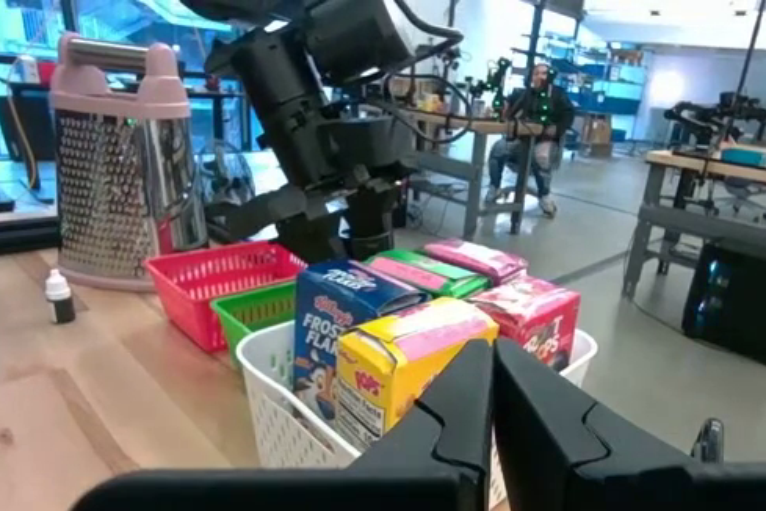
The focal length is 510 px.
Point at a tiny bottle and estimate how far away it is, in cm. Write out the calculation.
Location: (57, 287)
Edges: (52, 270), (65, 322)
Size in the image = sqrt((65 - 52)**2 + (322 - 270)**2) = 54 px
Physical size ~ 4.7 cm
Distance from the camera = focal length * physical size / size in the image = 510 * 4.7 / 54 = 44.4 cm
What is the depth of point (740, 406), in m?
1.695
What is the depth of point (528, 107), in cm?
282.6
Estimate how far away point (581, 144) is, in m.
4.041
